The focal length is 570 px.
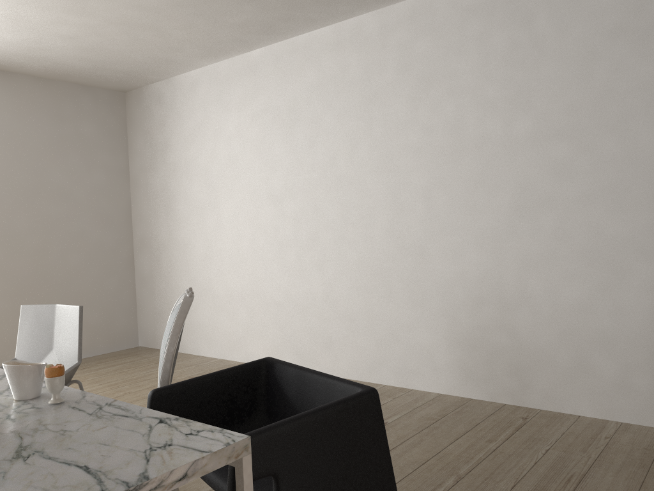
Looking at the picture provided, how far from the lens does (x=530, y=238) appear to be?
3.03 metres

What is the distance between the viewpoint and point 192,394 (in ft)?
5.73

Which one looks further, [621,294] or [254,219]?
[254,219]

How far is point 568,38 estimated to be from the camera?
9.37 feet

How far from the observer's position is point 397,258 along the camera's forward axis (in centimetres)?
354

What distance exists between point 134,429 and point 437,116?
2.60 metres

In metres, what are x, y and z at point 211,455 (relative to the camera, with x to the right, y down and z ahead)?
(-0.23, 0.41, 1.12)

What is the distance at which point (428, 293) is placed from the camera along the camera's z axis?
3.42m

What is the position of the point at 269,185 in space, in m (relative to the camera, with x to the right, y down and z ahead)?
(-0.43, -0.45, 4.19)

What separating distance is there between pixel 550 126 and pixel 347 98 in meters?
1.34

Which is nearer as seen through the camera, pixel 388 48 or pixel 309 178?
pixel 388 48

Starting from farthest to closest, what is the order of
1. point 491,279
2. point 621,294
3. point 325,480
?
point 491,279
point 621,294
point 325,480

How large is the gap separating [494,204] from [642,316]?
92 centimetres

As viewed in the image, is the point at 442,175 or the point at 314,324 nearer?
the point at 442,175

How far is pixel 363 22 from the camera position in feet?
11.8

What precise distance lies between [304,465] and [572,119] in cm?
231

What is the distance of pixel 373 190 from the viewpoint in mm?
3626

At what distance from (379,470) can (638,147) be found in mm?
2087

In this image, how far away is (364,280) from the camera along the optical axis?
3.71m

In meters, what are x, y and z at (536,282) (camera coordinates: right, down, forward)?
(1.12, 0.20, 3.02)

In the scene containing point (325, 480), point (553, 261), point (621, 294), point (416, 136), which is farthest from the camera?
point (416, 136)

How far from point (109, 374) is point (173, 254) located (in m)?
1.16

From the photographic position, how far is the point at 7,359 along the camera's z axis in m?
4.43
